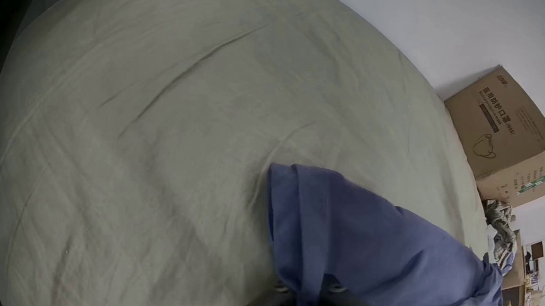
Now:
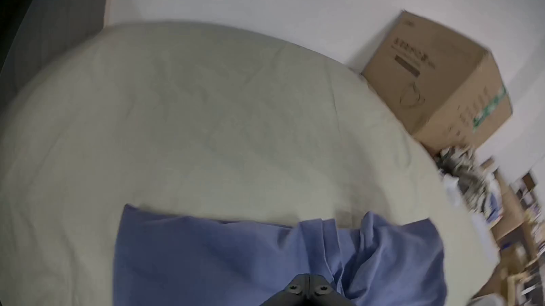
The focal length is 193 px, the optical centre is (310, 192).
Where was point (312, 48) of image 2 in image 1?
[413, 63]
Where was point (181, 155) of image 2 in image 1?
[398, 162]
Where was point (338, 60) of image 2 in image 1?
[430, 82]
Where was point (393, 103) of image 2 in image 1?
[466, 144]
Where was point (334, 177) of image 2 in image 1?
[455, 211]
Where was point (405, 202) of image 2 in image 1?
[474, 241]
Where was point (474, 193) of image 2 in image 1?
[501, 246]
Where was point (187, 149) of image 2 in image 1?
[399, 156]
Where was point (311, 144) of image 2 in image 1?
[445, 178]
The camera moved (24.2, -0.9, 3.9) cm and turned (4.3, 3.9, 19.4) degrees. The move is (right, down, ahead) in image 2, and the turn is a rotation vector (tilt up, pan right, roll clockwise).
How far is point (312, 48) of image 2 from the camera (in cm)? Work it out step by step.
In image 1: (413, 63)
Lens distortion: too large to triangulate
Depth ≈ 84.6 cm
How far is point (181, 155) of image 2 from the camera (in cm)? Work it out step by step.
In image 1: (398, 162)
Lens distortion: too large to triangulate
Depth ≈ 20.4 cm
